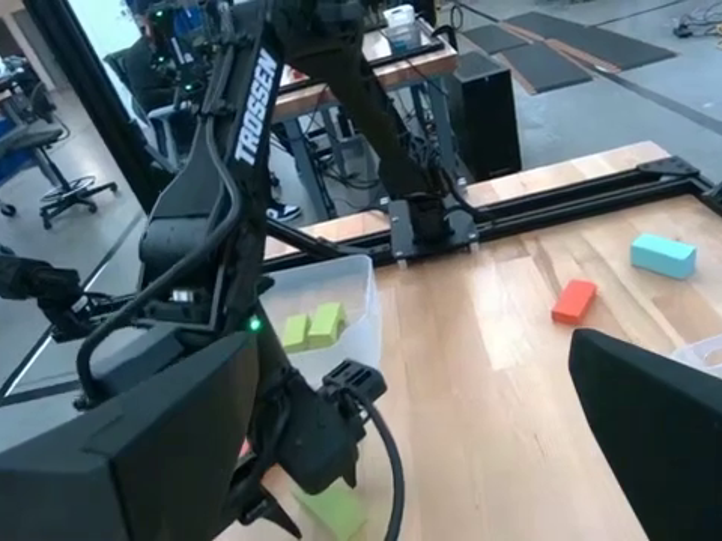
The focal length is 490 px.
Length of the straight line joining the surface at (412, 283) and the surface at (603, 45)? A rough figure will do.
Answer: Approximately 4.2 m
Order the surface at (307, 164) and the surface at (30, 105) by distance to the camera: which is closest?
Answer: The surface at (307, 164)
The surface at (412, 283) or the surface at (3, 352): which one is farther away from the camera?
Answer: The surface at (3, 352)
